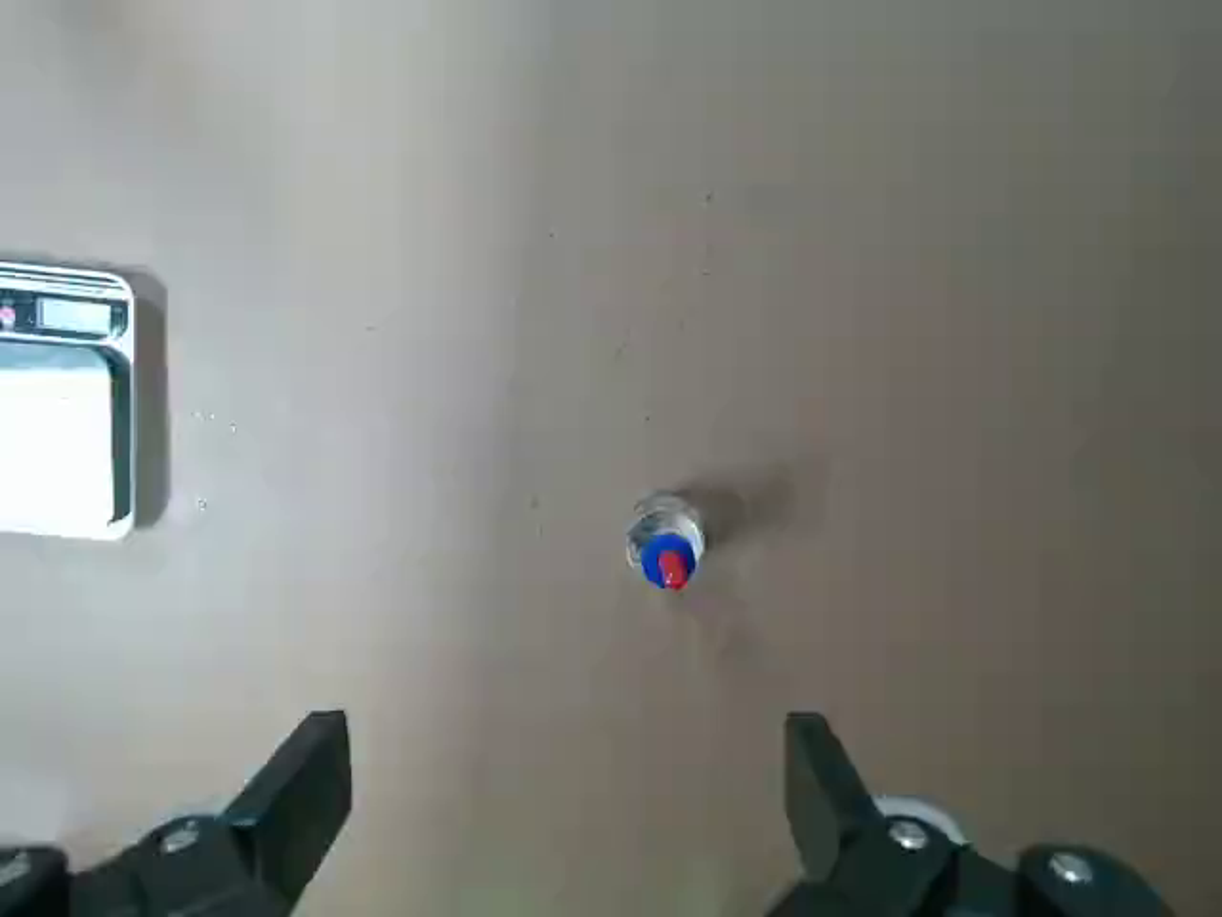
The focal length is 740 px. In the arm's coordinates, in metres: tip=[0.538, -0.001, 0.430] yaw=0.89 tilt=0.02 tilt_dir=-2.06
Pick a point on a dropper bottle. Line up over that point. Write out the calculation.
Dropper bottle: pixel (667, 543)
Where the gripper would land: (615, 466)
Error right in the picture ≈ 0.036 m
Error up in the picture ≈ -0.038 m
Picture right, in the arm's axes = (cos(yaw), sin(yaw)) = (cos(0.89), sin(0.89)) = (0.629, 0.777)
Picture up, in the arm's axes = (-sin(yaw), cos(yaw)) = (-0.777, 0.629)
Move = error right × picture right + error up × picture up = 0.036 × (0.629, 0.777) + (-0.038) × (-0.777, 0.629) = (0.052, 0.004) m
New position = tip + move = (0.538, -0.001) + (0.052, 0.004) = (0.590, 0.003) m
Length of the move = √(0.052² + 0.004²) = 0.052 m
Already lined up (within 0.02 m)? 0.052 ≥ 0.02, so no
